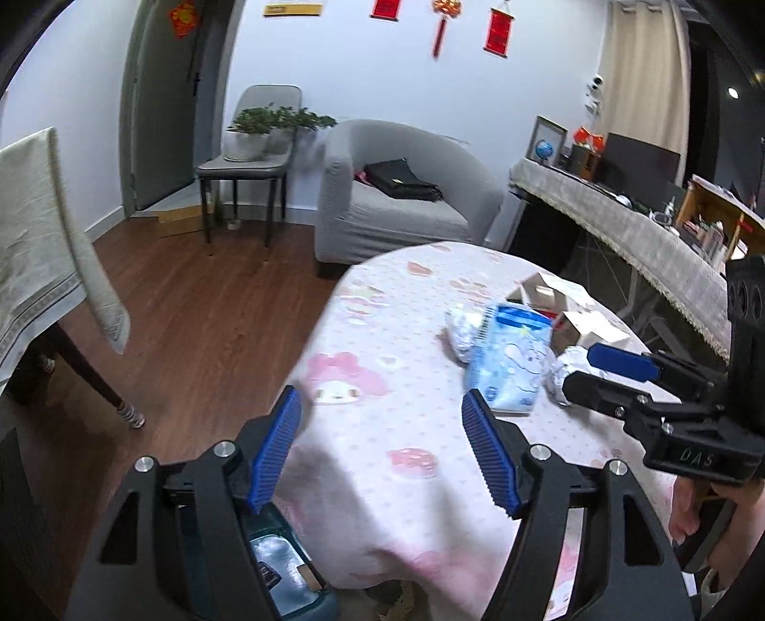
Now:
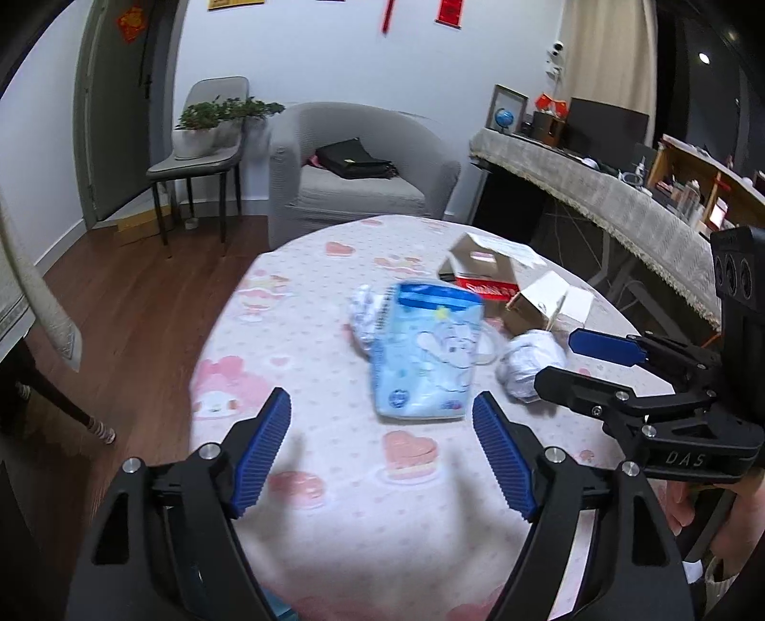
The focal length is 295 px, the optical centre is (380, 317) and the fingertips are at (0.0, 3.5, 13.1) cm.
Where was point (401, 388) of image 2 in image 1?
[493, 385]
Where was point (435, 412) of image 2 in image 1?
[514, 407]
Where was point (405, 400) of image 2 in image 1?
[495, 395]
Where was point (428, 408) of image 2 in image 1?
[509, 403]
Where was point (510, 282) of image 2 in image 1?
[563, 312]
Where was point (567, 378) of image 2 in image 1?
[593, 382]
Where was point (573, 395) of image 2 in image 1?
[599, 397]
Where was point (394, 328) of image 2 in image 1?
[492, 339]
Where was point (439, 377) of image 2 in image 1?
[518, 379]
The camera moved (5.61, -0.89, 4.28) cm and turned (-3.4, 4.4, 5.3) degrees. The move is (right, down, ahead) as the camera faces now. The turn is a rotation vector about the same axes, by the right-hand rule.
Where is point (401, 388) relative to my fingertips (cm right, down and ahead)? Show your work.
In image 1: (493, 385)
Lens distortion: too large to triangulate
Depth by eye ≈ 15.5 cm
Right of the camera = (x - centre x) × depth / focal length = (401 - 380) × 15.5 / 295 = 1.1 cm
Down from the camera = (y - centre y) × depth / focal length = (388 - 317) × 15.5 / 295 = 3.7 cm
Offset = (right, down, depth) - fingertips = (1.1, 3.7, 15.5) - (0.0, 3.5, 13.1) = (1.1, 0.2, 2.4) cm
Between the fingers? no
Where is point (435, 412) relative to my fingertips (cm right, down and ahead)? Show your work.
In image 1: (514, 407)
Lens distortion: too large to triangulate
Depth by eye ≈ 15.8 cm
Right of the camera ≈ 3.1 cm
Down from the camera ≈ 5.4 cm
Offset = (right, down, depth) - fingertips = (3.1, 5.4, 15.8) - (0.0, 3.5, 13.1) = (3.1, 1.9, 2.7) cm
Between the fingers? no
